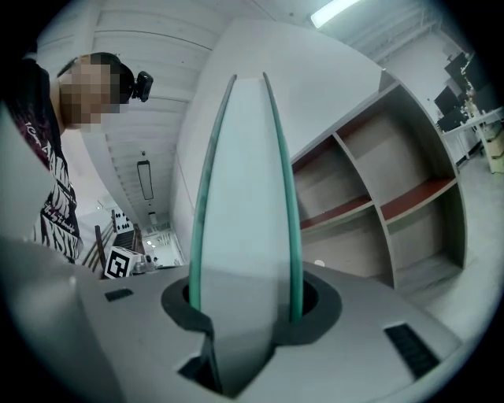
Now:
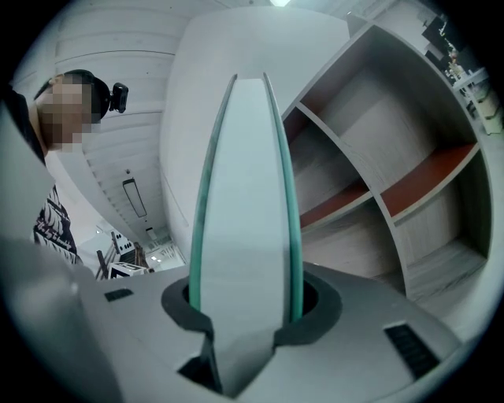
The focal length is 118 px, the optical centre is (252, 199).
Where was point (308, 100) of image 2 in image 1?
[340, 130]
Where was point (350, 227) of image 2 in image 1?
[353, 230]
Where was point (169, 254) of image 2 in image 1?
[165, 241]
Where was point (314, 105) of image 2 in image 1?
[342, 133]
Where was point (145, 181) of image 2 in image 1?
[157, 165]
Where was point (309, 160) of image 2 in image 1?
[329, 173]
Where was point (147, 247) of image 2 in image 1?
[145, 231]
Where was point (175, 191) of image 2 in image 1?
[188, 180]
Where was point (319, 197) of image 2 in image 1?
[332, 203]
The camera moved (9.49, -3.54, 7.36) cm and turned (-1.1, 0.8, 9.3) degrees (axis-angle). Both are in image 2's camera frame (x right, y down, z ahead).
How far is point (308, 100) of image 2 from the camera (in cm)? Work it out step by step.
Same point in image 1: (340, 130)
Lens distortion: too large to triangulate
Depth ≈ 18.6 cm
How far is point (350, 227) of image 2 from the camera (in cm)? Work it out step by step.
Same point in image 1: (353, 230)
Lens distortion: too large to triangulate
Depth ≈ 28.9 cm
